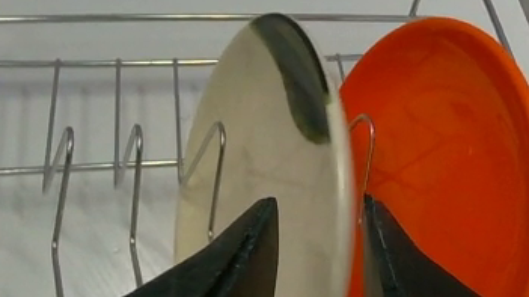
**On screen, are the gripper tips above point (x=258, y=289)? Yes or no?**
Yes.

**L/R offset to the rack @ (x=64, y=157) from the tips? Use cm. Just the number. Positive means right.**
-14

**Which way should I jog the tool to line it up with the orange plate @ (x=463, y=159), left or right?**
right

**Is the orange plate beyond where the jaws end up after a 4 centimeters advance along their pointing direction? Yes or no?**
Yes.

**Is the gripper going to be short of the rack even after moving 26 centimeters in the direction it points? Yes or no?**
No.

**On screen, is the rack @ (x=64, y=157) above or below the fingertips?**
Above.

